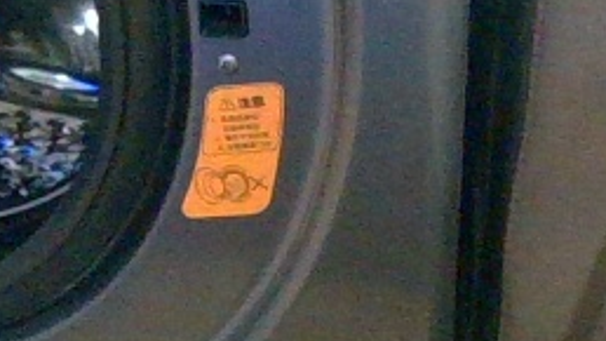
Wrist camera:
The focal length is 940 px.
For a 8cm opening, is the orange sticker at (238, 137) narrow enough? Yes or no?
yes

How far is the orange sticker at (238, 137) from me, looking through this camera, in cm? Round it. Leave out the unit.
37

